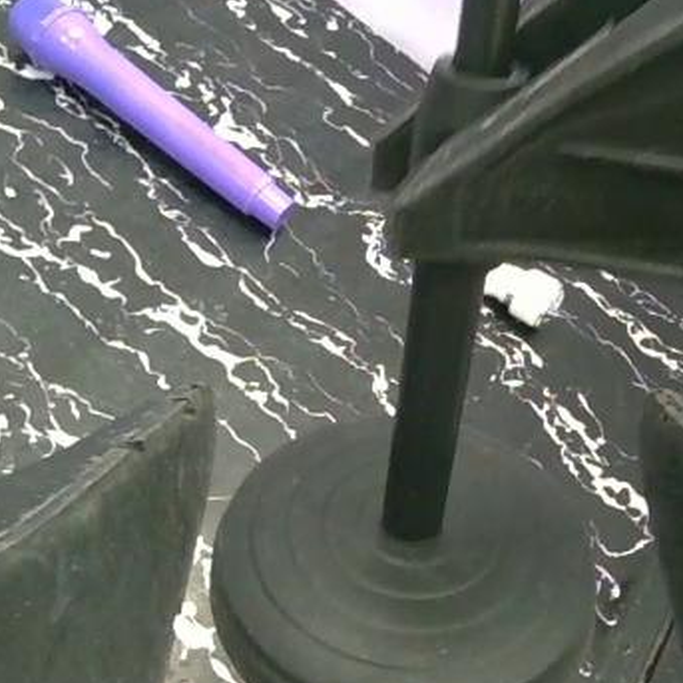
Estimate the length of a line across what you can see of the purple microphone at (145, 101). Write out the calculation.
Real span ≈ 23.2 cm
Endpoints: (13, 7), (292, 206)
Span in the image = √((292 - 13)² + (206 - 7)²) = 343 px
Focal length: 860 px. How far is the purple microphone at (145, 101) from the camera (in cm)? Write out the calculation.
Distance from the camera = focal length · real span / span in the image = 860 · 23.2 / 343 = 58.2 cm
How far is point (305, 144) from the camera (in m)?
0.671
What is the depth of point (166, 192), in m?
0.578
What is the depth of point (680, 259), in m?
0.174
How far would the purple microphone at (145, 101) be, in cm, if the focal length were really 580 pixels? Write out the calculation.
Distance from the camera = focal length · real span / span in the image = 580 · 23.2 / 343 = 39.2 cm
